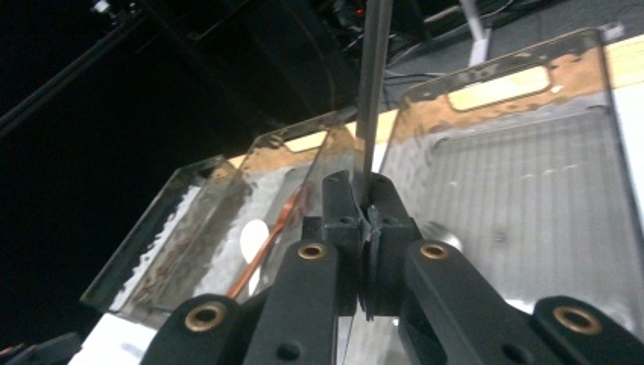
Tell me the distance from the viewpoint to the thin metal utensil handle at x=375, y=92. Use centimeters. Just the number.
8.0
Tell me the distance from the viewpoint to the surface at x=225, y=92. Use centimeters. Just the number.
154.7
Tell me the distance from the viewpoint to the surface at x=102, y=81. Use centimeters. Just the number.
118.6
Tell me the distance from the viewpoint to the surface at x=438, y=250. Use centimeters. Just the number.
7.3
Tell me the distance from the viewpoint to the surface at x=205, y=148. Use centimeters. Just the number.
148.4
Tell me the distance from the viewpoint to the surface at x=84, y=265. Use centimeters. Just the number.
103.1
